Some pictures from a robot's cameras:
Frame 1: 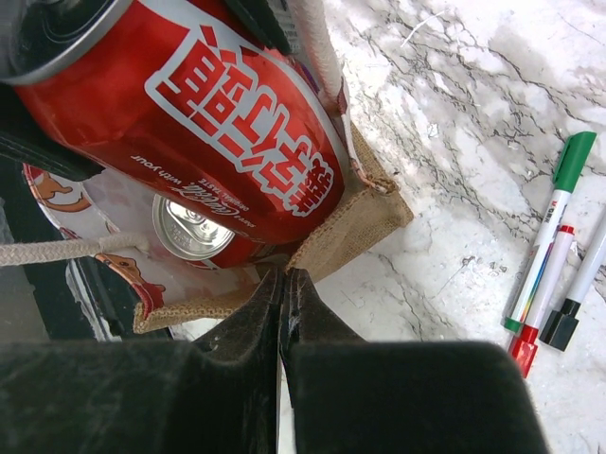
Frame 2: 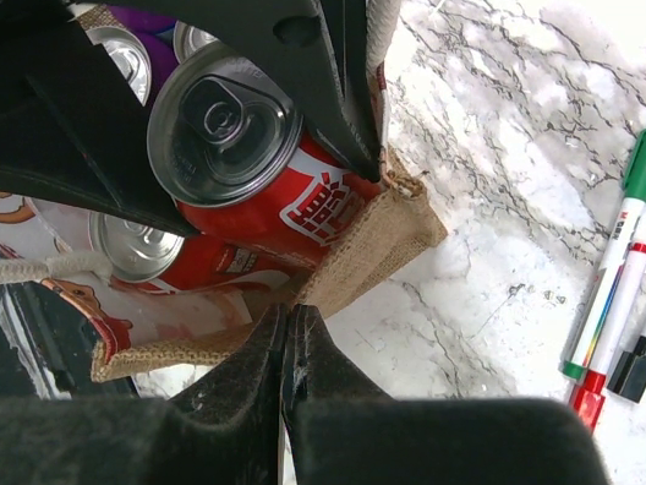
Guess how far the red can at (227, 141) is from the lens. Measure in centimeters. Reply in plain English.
The camera is separated from the red can at (227, 141) by 14.0cm.
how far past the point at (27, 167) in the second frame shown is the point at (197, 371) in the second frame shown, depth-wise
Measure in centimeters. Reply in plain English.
The difference in camera distance, the point at (197, 371) in the second frame shown minus the point at (27, 167) in the second frame shown, is 19.6cm.
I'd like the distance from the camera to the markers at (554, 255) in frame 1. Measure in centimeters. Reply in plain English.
The markers at (554, 255) in frame 1 lies at roughly 24.4cm from the camera.
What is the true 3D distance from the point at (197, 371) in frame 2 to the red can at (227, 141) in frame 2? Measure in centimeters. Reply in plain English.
Going straight from the point at (197, 371) in frame 2 to the red can at (227, 141) in frame 2 covers 21.7cm.
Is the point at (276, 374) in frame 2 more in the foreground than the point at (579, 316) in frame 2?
Yes
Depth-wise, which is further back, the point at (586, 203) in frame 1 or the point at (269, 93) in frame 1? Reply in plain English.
Between the point at (586, 203) in frame 1 and the point at (269, 93) in frame 1, the object deeper in the scene is the point at (586, 203) in frame 1.
